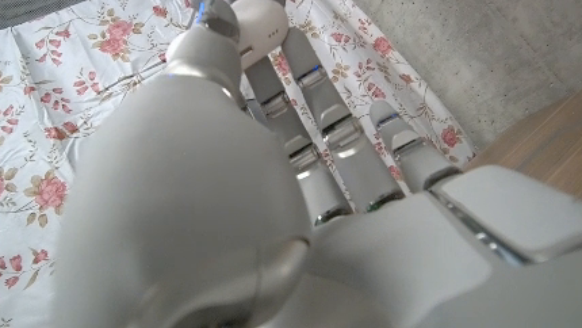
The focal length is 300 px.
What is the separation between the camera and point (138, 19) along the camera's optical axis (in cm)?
76.5

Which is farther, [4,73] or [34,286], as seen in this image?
[4,73]

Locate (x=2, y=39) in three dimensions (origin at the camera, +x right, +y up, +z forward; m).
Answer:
(-0.659, 0.262, 0.687)

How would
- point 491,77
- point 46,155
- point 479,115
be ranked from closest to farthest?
point 46,155 → point 491,77 → point 479,115

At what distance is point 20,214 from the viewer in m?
0.60

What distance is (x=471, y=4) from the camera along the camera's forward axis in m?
0.73

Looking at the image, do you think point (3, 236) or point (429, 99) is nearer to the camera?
point (3, 236)

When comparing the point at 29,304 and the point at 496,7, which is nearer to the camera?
the point at 29,304

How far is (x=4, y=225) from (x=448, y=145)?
3.239ft

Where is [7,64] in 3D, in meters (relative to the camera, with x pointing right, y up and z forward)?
(-0.633, 0.207, 0.675)

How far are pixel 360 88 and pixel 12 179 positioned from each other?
79.9 cm

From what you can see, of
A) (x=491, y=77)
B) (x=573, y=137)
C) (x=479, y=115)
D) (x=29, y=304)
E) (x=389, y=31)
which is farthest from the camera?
(x=389, y=31)

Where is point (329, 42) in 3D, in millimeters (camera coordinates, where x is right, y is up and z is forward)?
(113, 325, 848)

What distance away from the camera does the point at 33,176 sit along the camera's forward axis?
2.039 feet

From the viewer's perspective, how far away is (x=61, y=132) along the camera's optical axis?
656 mm

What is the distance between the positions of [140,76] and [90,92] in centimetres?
11.2

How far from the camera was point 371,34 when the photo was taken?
905 mm

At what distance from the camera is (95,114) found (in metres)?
0.69

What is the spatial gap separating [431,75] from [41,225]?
1.06 meters

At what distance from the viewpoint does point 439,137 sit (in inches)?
31.08

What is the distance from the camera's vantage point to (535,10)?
62.1 cm

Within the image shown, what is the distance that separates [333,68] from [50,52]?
0.70 metres

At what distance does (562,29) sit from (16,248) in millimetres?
1151
